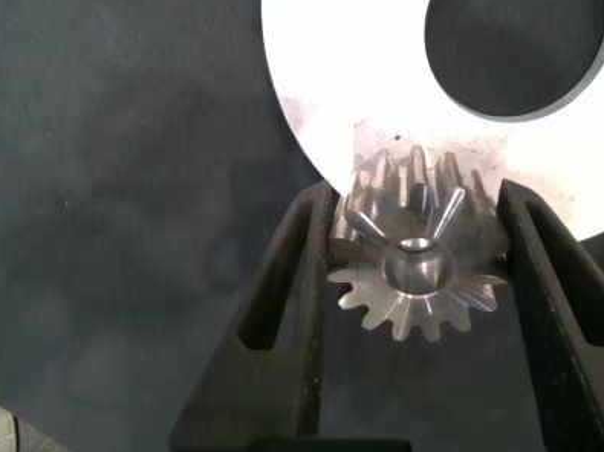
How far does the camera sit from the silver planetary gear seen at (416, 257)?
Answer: Approximately 10.6 centimeters.
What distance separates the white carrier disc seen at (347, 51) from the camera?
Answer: Approximately 13.7 centimeters.
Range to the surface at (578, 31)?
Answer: Approximately 12.6 centimeters.
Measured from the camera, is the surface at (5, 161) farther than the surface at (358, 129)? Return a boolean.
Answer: True
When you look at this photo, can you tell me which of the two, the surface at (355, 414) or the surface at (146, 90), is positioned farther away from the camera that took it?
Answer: The surface at (355, 414).
